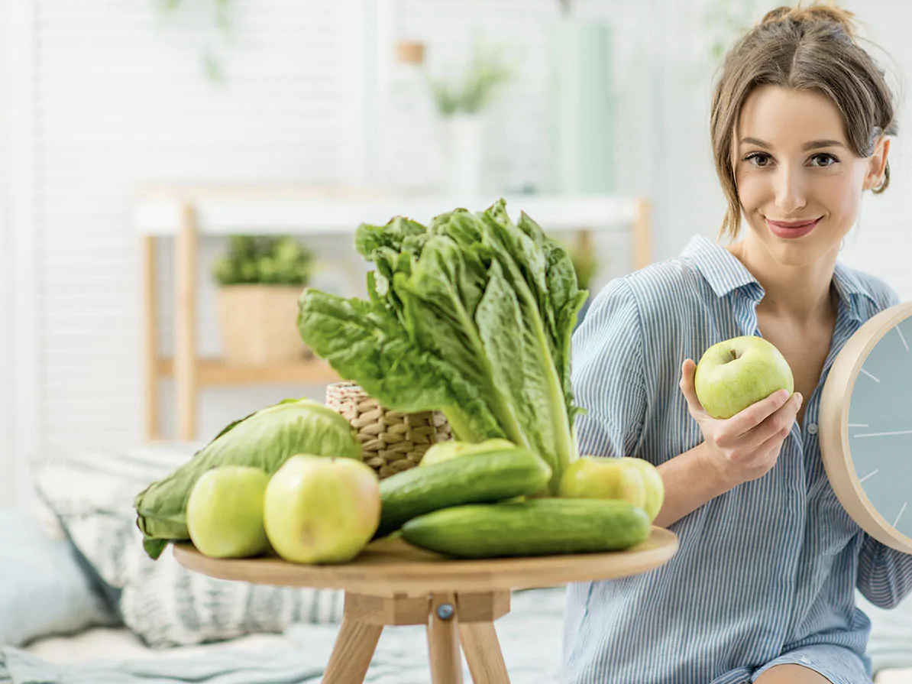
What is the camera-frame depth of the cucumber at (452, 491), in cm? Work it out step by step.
Opposite edges: (380, 508), (545, 462)
Physical span across the view ~ 12.5 cm
Span in pixels = sqrt((545 - 380)**2 + (508 - 462)**2) = 171 px
Focal length ~ 2790 px
Depth = focal length * physical span / span in pixels = 2790 * 12.5 / 171 = 203.9 cm
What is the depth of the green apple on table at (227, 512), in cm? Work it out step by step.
Opposite edges: (227, 466), (227, 558)
Physical span across the view ~ 6.7 cm
Span in pixels = 558 - 466 = 92 px
Depth = focal length * physical span / span in pixels = 2790 * 6.7 / 92 = 203.2 cm
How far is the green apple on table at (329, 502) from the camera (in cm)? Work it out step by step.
Opposite edges: (263, 509), (381, 509)
Physical span across the view ~ 8.4 cm
Span in pixels = 381 - 263 = 118 px
Depth = focal length * physical span / span in pixels = 2790 * 8.4 / 118 = 198.6 cm
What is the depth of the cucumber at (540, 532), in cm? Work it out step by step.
Opposite edges: (400, 535), (650, 521)
Physical span across the view ~ 18.2 cm
Span in pixels = sqrt((650 - 400)**2 + (535 - 521)**2) = 250 px
Depth = focal length * physical span / span in pixels = 2790 * 18.2 / 250 = 203.1 cm
